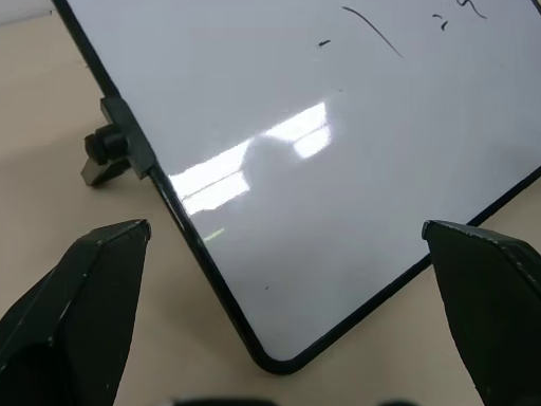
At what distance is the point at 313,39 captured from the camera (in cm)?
20.7

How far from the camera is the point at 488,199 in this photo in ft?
0.729

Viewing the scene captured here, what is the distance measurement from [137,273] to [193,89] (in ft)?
0.342

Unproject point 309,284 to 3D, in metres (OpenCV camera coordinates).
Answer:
(0.016, 0.034, 0.174)

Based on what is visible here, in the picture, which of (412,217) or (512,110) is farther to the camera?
(512,110)

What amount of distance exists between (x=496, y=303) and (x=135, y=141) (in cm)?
13.3

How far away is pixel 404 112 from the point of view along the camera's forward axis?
21.6 centimetres

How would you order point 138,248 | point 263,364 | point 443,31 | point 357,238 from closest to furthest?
point 138,248, point 263,364, point 357,238, point 443,31

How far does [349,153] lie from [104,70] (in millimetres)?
114

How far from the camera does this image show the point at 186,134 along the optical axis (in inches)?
6.77

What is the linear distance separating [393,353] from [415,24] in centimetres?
17.7

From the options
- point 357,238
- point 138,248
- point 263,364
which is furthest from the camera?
point 357,238

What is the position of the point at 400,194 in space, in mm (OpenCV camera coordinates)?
(62, -4, 202)

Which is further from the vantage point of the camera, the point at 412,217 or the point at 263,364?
the point at 412,217

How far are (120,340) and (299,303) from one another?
0.322ft

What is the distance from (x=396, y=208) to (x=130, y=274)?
0.464 ft

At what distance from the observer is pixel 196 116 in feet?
0.575

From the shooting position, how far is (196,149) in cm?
17.2

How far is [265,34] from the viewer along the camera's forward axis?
0.198 metres

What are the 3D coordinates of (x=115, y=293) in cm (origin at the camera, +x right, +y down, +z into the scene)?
(-3.0, 1.8, 8.0)

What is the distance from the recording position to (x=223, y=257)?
16.5cm

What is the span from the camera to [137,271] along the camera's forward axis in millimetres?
97

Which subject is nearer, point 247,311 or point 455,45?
point 247,311
